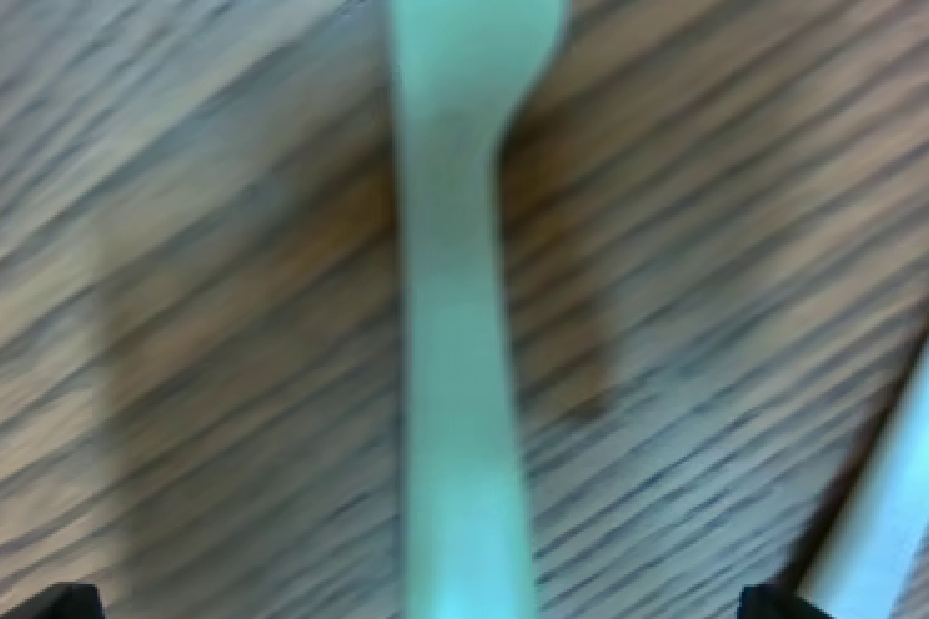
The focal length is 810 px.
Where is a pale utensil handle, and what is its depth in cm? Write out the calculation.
Pixel: (470, 552)
Opposite edges: (404, 427), (514, 422)
Size in the image = √((514 − 404)² + (427 − 422)²) = 110 px
Real size ≈ 1.7 cm
Depth = focal length × real size ÷ size in the image = 810 × 1.7 ÷ 110 = 12.5 cm
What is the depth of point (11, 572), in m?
0.133
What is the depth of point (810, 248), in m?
0.115
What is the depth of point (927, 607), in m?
0.133
